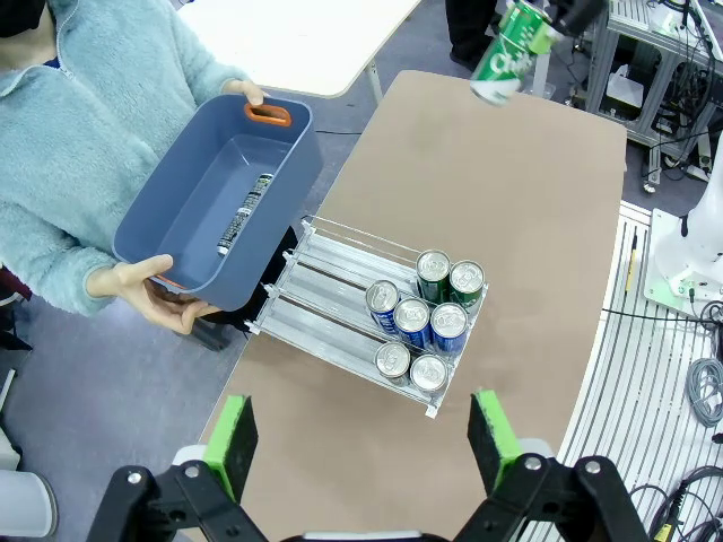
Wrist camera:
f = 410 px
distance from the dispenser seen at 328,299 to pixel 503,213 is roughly 38cm
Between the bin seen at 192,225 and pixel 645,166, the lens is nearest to the bin seen at 192,225.
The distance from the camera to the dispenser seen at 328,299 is 75cm.
